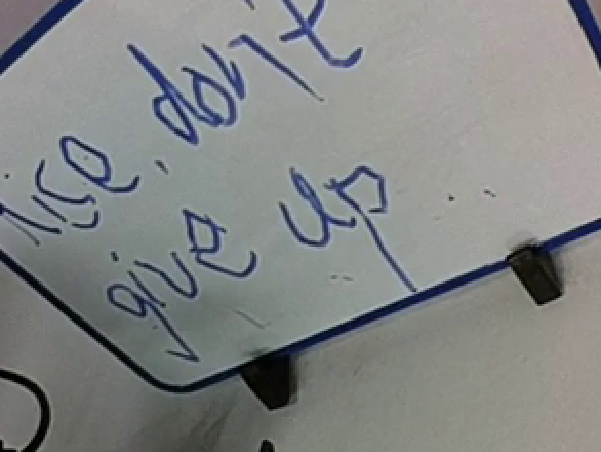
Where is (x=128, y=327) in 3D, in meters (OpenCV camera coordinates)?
(-0.094, 0.055, 0.377)

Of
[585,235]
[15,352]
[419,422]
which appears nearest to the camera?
[585,235]

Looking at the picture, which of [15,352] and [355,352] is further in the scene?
[15,352]

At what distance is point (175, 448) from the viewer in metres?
0.418

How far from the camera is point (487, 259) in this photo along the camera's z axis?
1.055ft

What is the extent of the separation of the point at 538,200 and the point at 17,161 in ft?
0.769

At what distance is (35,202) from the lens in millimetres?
326

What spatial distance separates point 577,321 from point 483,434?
0.068m

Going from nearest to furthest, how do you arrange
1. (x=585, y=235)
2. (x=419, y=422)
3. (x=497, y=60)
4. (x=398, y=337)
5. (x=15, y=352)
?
(x=497, y=60), (x=585, y=235), (x=419, y=422), (x=398, y=337), (x=15, y=352)

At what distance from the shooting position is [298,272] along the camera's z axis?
0.339 meters

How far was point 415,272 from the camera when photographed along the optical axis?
33.1cm

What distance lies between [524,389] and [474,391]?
25 mm

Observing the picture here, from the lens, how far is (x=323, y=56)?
0.874ft

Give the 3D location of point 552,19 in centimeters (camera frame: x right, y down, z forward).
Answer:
(9.2, -7.8, 24.4)

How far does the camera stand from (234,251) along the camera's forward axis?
33.5cm

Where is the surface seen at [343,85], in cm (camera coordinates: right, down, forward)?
(1.7, -5.5, 27.3)

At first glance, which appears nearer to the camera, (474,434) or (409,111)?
(409,111)

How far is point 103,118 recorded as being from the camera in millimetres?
292

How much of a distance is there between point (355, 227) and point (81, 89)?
13.4 centimetres

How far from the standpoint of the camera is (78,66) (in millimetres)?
276

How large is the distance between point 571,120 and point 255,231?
148 millimetres

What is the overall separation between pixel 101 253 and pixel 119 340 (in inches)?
2.53

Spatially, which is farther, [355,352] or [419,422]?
[355,352]
